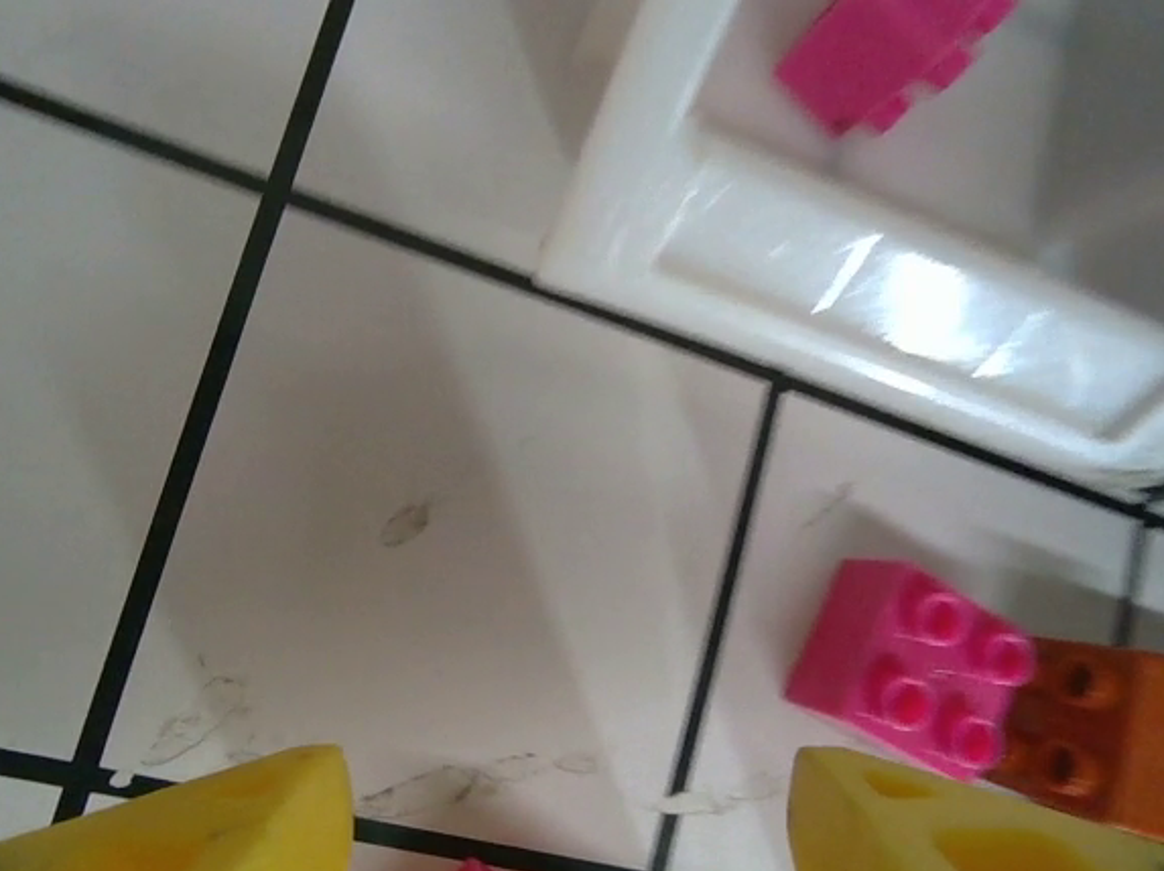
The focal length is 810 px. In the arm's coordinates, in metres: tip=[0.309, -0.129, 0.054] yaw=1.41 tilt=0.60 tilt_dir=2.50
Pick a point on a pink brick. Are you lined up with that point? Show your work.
Pink brick: pixel (868, 51)
Spot straight below the gripper: (479, 702)
Error right in the image: about 0.067 m
Error up in the image: about 0.117 m
Image right, in the arm's axes = (cos(yaw), sin(yaw)) = (cos(1.41), sin(1.41)) = (0.160, 0.987)
Image up, in the arm's axes = (-sin(yaw), cos(yaw)) = (-0.987, 0.160)
Move = error right * image right + error up * image up = 0.067 * (0.160, 0.987) + 0.117 * (-0.987, 0.160) = (-0.105, 0.085) m
Goal = tip + move = (0.309, -0.129) + (-0.105, 0.085) = (0.204, -0.044) m
Length of the move = sqrt((-0.105)^2 + 0.085^2) = 0.135 m
Lined up (within 0.02 m)? 0.135 >= 0.02, so no
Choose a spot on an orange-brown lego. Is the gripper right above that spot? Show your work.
Orange-brown lego: pixel (1108, 731)
Spot straight below the gripper: (479, 702)
Error right in the image: about 0.109 m
Error up in the image: about -0.007 m
Image right, in the arm's axes = (cos(yaw), sin(yaw)) = (cos(1.41), sin(1.41)) = (0.160, 0.987)
Image up, in the arm's axes = (-sin(yaw), cos(yaw)) = (-0.987, 0.160)
Move = error right * image right + error up * image up = 0.109 * (0.160, 0.987) + (-0.007) * (-0.987, 0.160) = (0.024, 0.106) m
Goal = tip + move = (0.309, -0.129) + (0.024, 0.106) = (0.333, -0.023) m
Length of the move = sqrt(0.024^2 + 0.106^2) = 0.109 m
Lined up (within 0.02 m)? 0.109 >= 0.02, so no
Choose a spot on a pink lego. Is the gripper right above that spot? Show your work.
Pink lego: pixel (904, 660)
Spot straight below the gripper: (479, 702)
Error right in the image: about 0.073 m
Error up in the image: about 0.007 m
Image right, in the arm's axes = (cos(yaw), sin(yaw)) = (cos(1.41), sin(1.41)) = (0.160, 0.987)
Image up, in the arm's axes = (-sin(yaw), cos(yaw)) = (-0.987, 0.160)
Move = error right * image right + error up * image up = 0.073 * (0.160, 0.987) + 0.007 * (-0.987, 0.160) = (0.005, 0.073) m
Goal = tip + move = (0.309, -0.129) + (0.005, 0.073) = (0.314, -0.056) m
Length of the move = sqrt(0.005^2 + 0.073^2) = 0.073 m
Lined up (within 0.02 m)? 0.073 >= 0.02, so no
